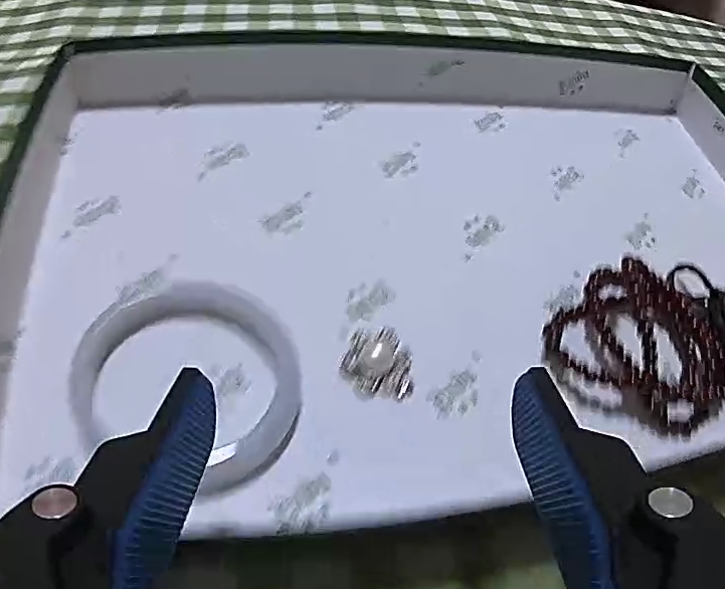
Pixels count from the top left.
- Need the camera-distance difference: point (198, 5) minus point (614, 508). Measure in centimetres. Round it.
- 29 cm
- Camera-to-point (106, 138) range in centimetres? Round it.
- 25 cm
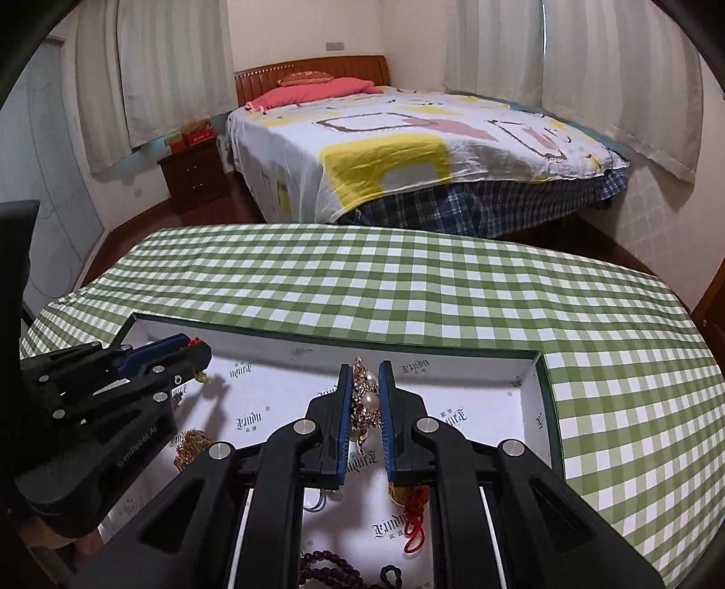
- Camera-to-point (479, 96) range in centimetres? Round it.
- 129 cm
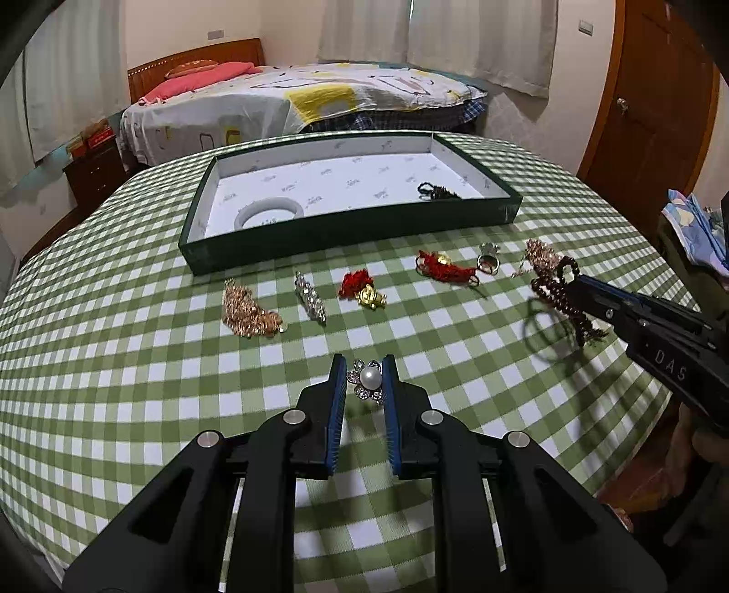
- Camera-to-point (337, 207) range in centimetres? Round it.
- 28 cm
